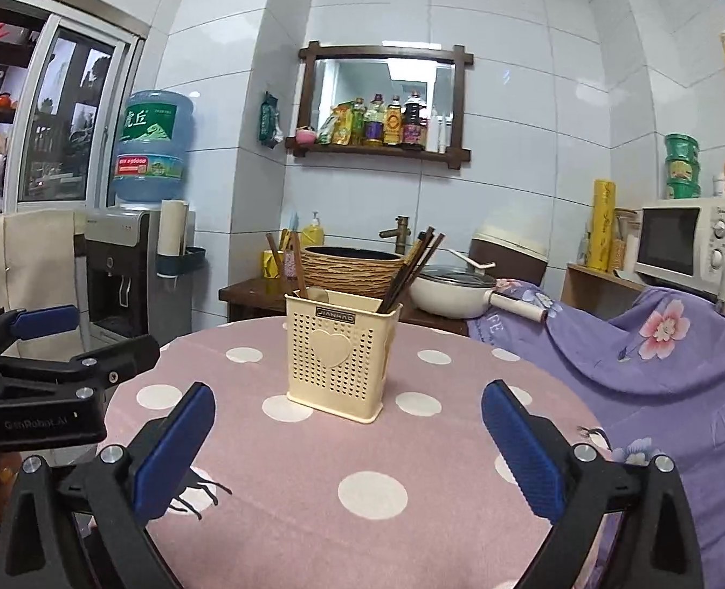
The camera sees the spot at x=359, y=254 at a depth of 1.31m.
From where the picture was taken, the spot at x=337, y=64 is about 1.27m away.
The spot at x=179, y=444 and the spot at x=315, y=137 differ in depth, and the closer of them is the spot at x=179, y=444.
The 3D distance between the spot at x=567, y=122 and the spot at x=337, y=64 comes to 1.09m.
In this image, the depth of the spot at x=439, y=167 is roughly 1.29m.
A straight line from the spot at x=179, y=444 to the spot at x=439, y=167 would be 1.39m long.
